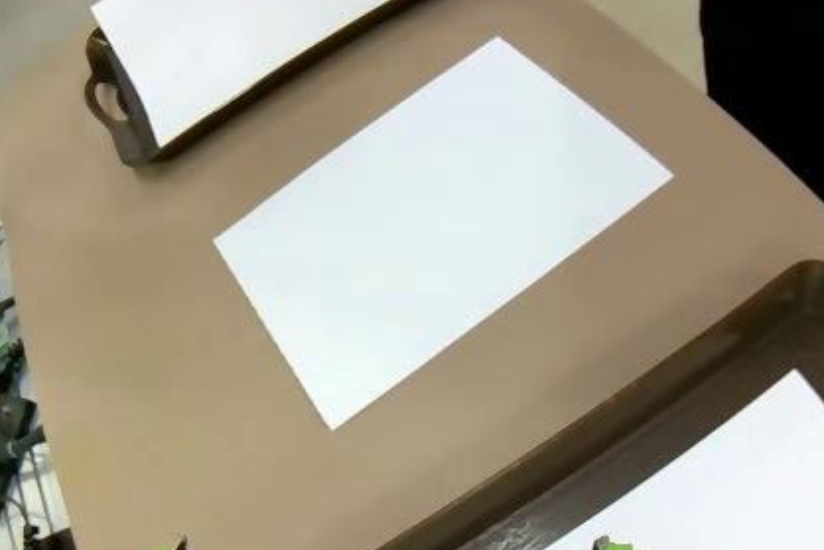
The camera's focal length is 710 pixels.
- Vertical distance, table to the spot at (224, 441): 0.0cm
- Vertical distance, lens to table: 42.6cm
